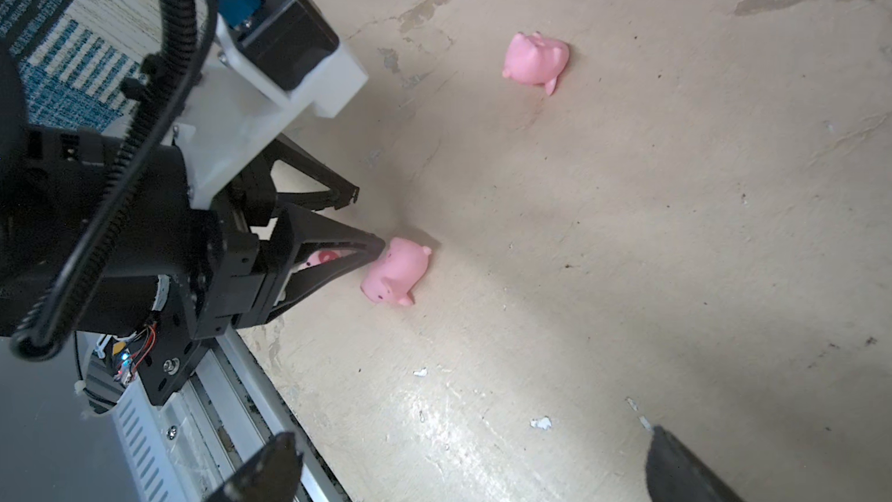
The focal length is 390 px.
<question>Work out where to send the fingers, relative to themselves, to reach the pink pig at (x=535, y=63). Report lengths in centimeters. Format: JSON Use signs: + is right and up and forward.</question>
<answer>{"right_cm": 4.2, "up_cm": 6.7, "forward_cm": 20.6}</answer>
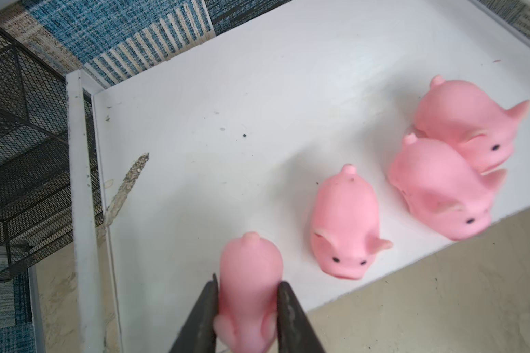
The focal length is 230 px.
<question>Work out where to send the fingers, relative to themselves, to reach the soft pink plastic pig at (x=459, y=117). Report lengths in centimeters. Format: JSON Count right and up and forward as positive.</question>
<answer>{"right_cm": 10.4, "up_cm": 5.7, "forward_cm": 4.7}</answer>
